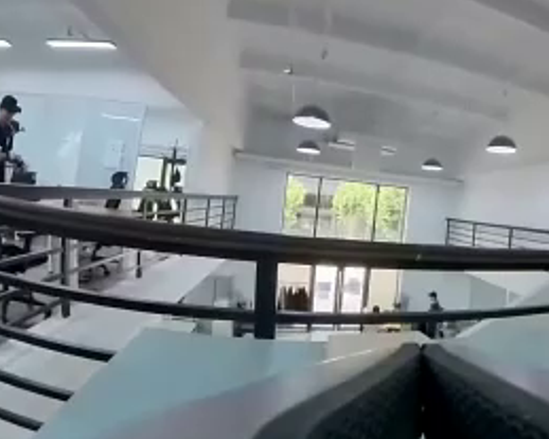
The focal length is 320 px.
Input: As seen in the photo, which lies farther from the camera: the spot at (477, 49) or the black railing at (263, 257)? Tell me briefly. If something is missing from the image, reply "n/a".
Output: Probably the spot at (477, 49).
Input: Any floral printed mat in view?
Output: No.
